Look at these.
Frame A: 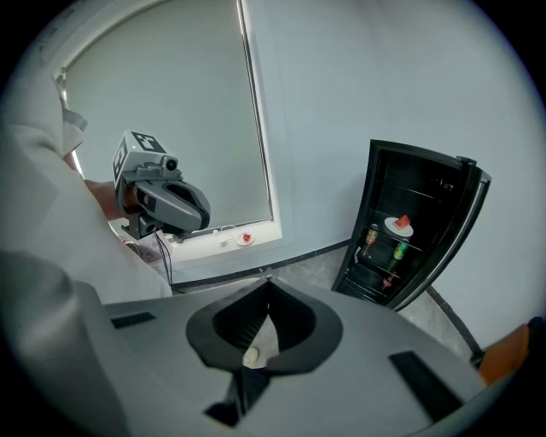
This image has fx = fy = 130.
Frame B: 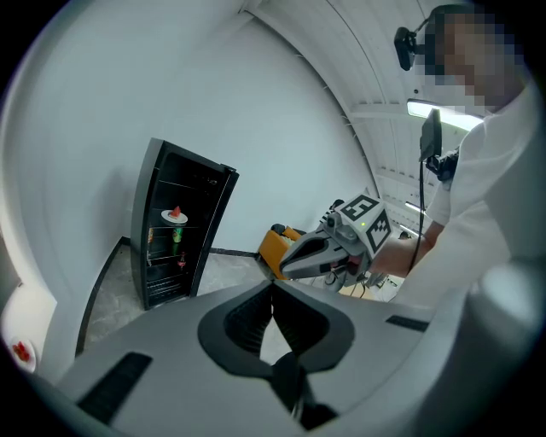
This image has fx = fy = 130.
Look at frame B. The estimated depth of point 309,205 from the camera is eighty-one inches.
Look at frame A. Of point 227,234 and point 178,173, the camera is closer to point 178,173.
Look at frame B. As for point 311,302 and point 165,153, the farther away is point 165,153.
